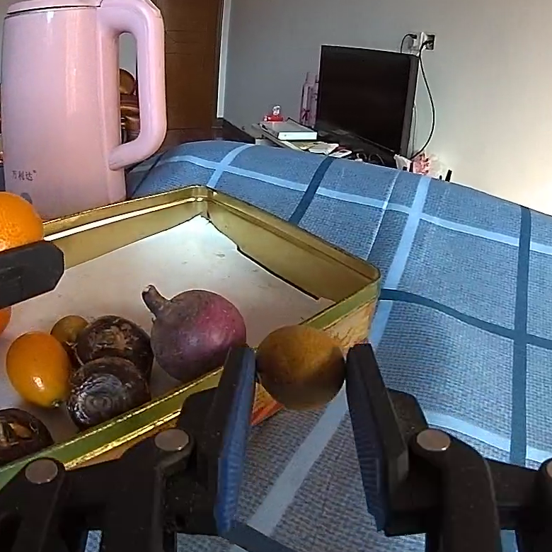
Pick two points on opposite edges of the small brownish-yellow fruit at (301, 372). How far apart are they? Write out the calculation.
Real size ≈ 2.5 cm
Opposite edges: (296, 324), (305, 410)
Apparent size = √((305 − 296)² + (410 − 324)²) = 86 px
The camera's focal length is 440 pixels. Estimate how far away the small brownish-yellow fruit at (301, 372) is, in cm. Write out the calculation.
Distance = focal length × real size ÷ apparent size = 440 × 2.5 ÷ 86 = 12.8 cm
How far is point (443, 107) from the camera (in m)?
1.699
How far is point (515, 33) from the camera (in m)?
1.293
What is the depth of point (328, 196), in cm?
41.7
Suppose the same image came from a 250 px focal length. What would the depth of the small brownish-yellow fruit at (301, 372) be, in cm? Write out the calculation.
Distance = focal length × real size ÷ apparent size = 250 × 2.5 ÷ 86 = 7.3 cm
